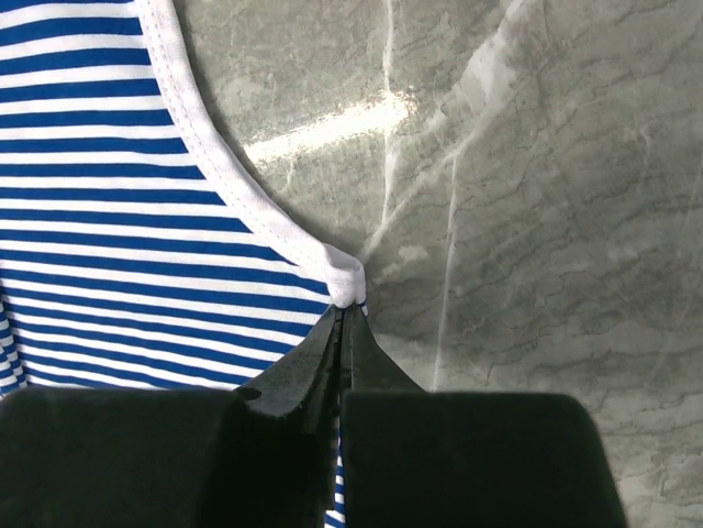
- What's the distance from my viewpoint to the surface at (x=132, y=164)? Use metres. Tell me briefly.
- The depth of the surface at (x=132, y=164) is 0.153 metres.
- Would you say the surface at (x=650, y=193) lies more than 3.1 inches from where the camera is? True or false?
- true
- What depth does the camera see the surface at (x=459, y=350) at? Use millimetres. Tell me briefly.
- Relative to the camera, the surface at (x=459, y=350) sits at a depth of 143 millimetres.
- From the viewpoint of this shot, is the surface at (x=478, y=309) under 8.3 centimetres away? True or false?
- false
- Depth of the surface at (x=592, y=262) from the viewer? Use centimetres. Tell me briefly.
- From the viewpoint of this photo, the surface at (x=592, y=262) is 12.0 centimetres away.
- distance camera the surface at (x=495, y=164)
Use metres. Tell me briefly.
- From where the picture was taken, the surface at (x=495, y=164) is about 0.120 metres away.
